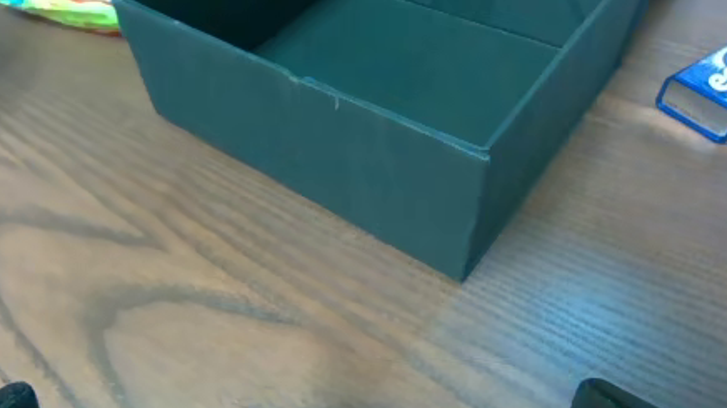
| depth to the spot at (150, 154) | 29.6 centimetres |
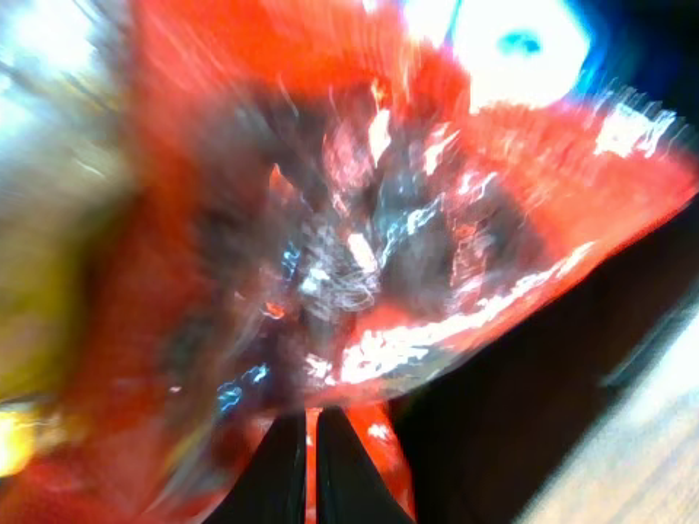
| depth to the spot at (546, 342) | 12.0 centimetres |
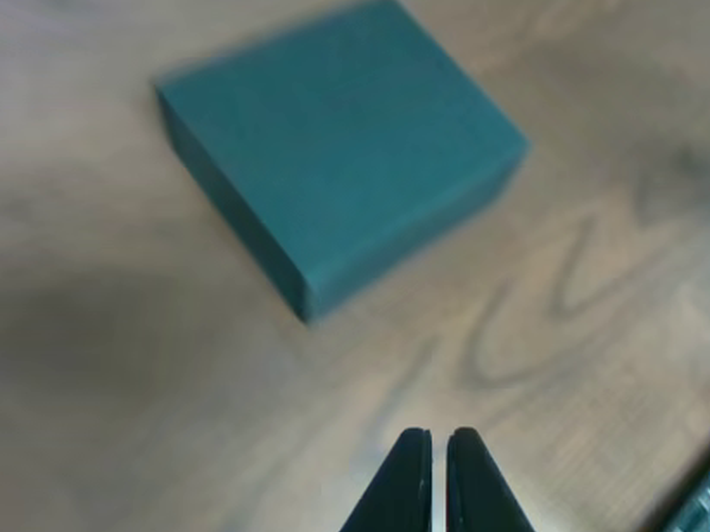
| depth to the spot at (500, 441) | 39.6 centimetres |
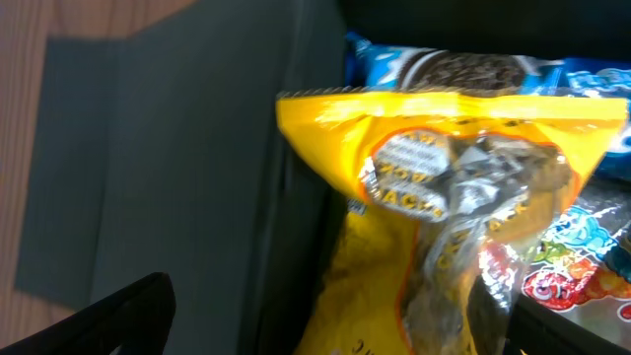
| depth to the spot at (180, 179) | 20.8 centimetres |
